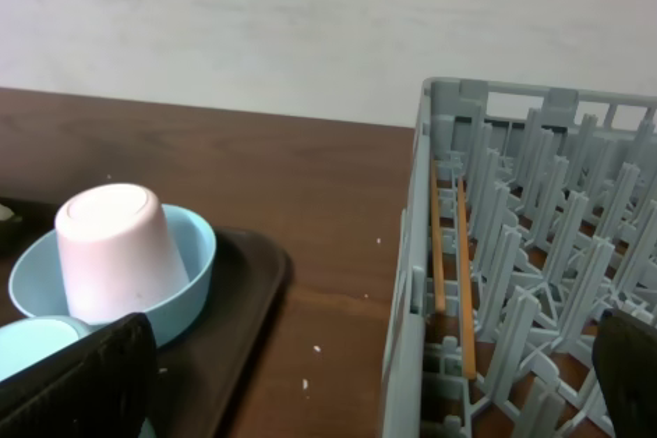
If this image were displayed normally, would the white cup show up on the right or left half?
A. left
B. right
Answer: A.
Were the small pale-blue bowl at 35,279 exchanged with an item placed at the very middle of the picture, in which direction, right or left, would the small pale-blue bowl at 35,279 be carried?
A. left
B. right
Answer: B.
Scanning the camera image from right to left, does the white cup show up earlier than the gripper?
A. no
B. yes
Answer: A.
